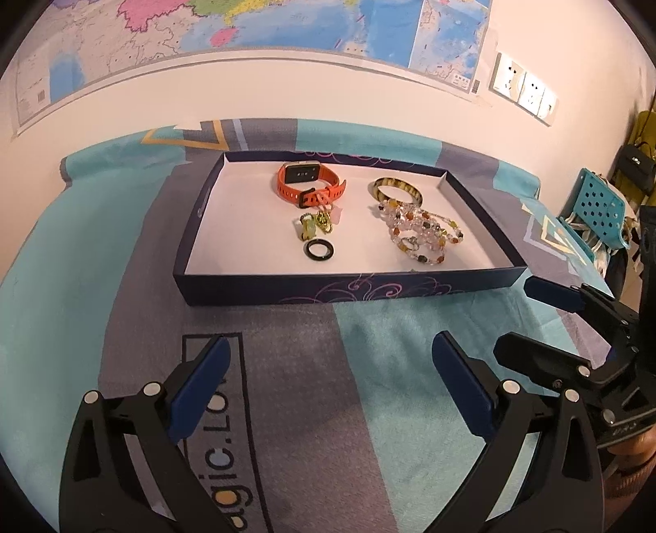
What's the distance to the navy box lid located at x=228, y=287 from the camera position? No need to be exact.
Roughly 0.14 m
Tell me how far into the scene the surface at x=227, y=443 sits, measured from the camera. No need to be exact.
Roughly 0.10 m
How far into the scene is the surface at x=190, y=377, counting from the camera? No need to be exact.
Roughly 0.07 m
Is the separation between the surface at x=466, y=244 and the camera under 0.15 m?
No
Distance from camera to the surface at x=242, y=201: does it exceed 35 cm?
No
